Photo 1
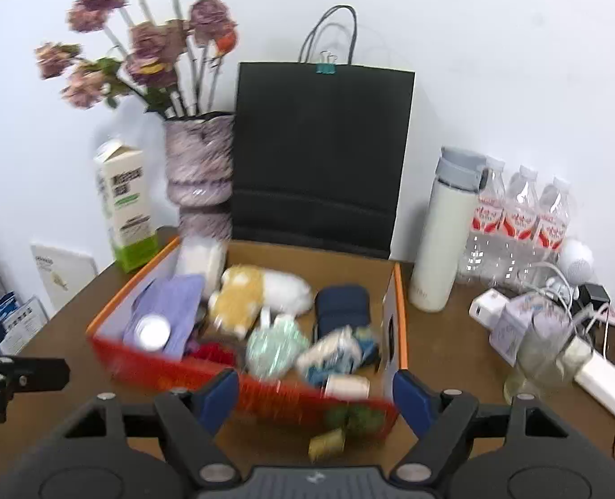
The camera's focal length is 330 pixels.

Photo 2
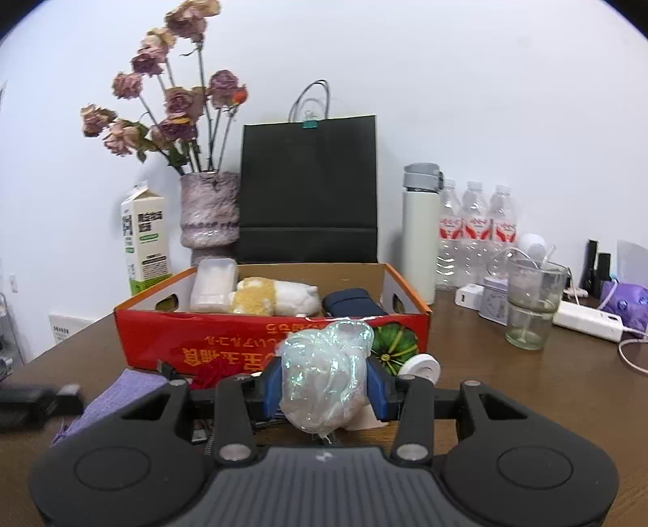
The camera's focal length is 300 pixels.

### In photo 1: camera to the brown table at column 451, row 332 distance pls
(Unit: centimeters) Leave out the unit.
42.1

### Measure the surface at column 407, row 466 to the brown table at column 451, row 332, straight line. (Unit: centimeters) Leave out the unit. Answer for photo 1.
41.5

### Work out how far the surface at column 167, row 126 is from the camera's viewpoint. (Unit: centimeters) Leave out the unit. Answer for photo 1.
47.3

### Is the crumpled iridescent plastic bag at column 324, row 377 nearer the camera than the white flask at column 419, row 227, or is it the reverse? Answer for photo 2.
crumpled iridescent plastic bag

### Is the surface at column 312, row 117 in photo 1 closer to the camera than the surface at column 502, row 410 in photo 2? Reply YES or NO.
NO

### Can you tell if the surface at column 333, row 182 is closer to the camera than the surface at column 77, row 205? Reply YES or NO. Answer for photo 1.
YES

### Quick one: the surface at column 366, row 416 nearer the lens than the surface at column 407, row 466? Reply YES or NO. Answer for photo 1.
NO

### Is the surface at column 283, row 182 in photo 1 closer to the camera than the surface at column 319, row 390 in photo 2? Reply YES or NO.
NO

